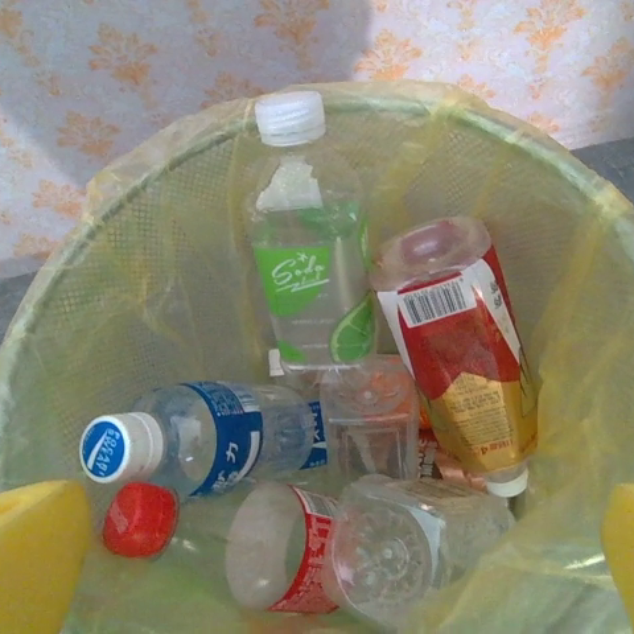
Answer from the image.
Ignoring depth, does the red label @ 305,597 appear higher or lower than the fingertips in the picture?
Lower

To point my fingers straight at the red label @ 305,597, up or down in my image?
down

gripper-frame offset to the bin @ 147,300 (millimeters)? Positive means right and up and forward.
-110, -46, 190

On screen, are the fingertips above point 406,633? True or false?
True

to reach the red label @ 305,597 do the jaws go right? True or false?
False

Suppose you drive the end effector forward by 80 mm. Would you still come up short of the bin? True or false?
True

